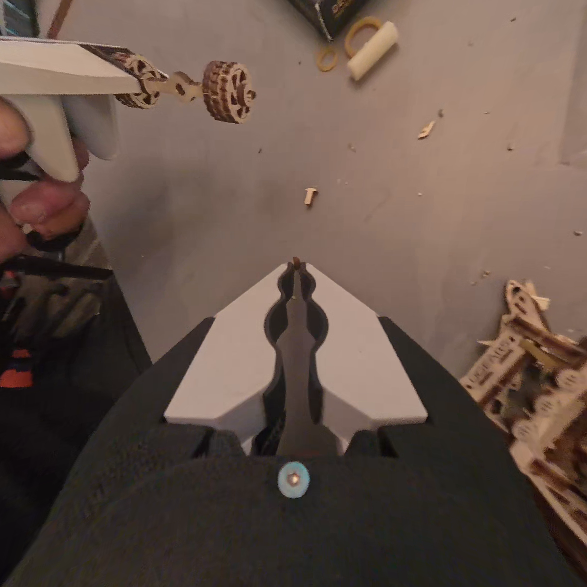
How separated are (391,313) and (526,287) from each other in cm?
5.4

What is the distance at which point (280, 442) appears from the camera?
158 mm

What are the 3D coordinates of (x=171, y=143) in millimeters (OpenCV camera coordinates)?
(-100, -122, 223)

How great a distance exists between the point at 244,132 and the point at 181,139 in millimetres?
64

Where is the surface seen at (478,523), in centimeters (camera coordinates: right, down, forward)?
(3.0, 3.8, 4.4)

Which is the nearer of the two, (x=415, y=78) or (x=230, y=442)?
(x=230, y=442)

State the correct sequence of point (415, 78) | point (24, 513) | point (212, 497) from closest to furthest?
point (212, 497) < point (415, 78) < point (24, 513)

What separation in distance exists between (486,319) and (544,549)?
0.287ft

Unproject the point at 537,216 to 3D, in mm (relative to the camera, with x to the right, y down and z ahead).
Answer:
(99, -31, 109)

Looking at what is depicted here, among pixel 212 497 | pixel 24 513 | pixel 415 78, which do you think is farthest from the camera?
pixel 24 513

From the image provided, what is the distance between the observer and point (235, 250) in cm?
18.4

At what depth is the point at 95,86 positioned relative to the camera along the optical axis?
4.71 inches

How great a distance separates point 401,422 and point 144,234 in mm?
241

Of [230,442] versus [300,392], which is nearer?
[230,442]

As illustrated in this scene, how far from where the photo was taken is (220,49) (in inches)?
7.99

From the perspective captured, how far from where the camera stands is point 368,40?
0.484ft

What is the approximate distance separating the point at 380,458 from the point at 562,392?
0.054m

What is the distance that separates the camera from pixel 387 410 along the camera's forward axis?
6.5 cm

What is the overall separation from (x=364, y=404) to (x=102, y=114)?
0.698 feet

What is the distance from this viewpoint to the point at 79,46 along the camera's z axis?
0.117 m

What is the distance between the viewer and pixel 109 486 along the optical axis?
2.05 inches

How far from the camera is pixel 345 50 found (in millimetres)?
154
